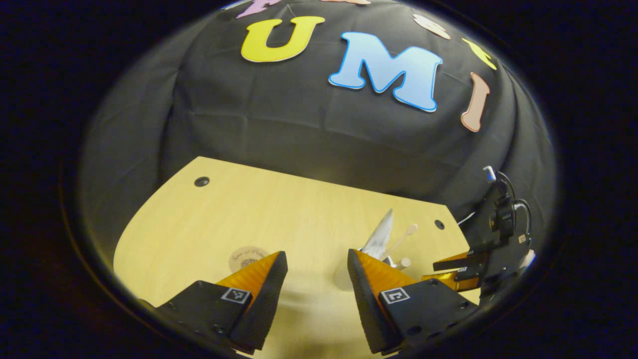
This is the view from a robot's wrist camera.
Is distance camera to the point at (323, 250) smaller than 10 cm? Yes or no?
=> no
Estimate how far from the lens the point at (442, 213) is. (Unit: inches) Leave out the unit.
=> 22.1
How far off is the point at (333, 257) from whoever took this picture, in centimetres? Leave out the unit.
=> 33.6
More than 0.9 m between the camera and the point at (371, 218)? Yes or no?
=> no
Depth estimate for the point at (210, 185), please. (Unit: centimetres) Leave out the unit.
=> 43.3
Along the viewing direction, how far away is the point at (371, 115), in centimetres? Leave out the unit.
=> 49.7
